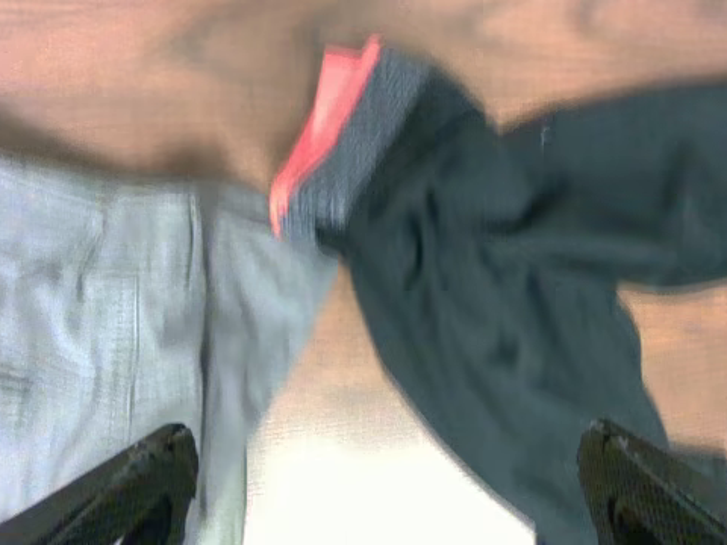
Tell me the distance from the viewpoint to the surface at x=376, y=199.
about 0.321 m
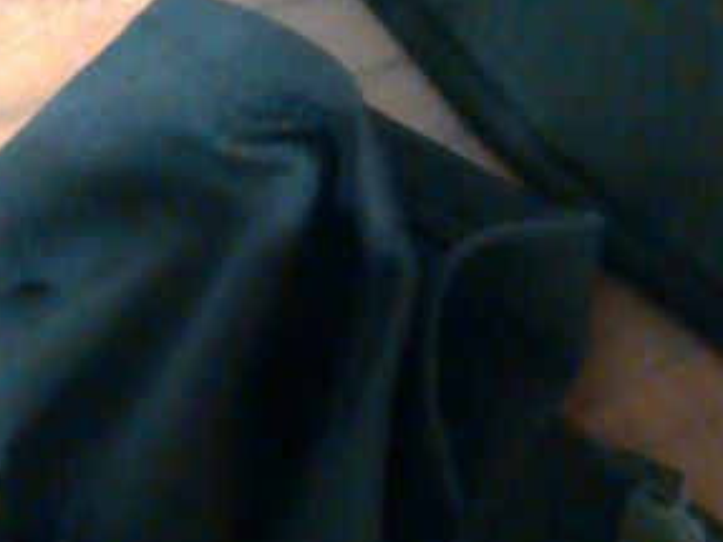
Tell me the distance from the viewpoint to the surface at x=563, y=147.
about 0.113 m
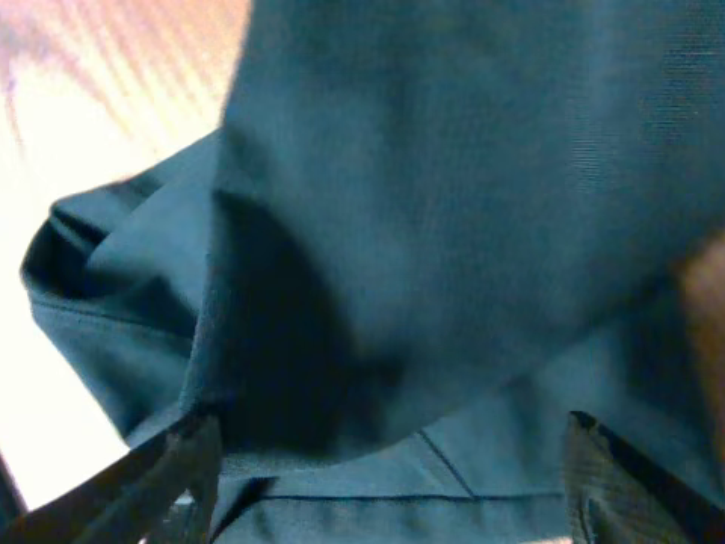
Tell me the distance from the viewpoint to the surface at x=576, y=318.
about 0.110 m
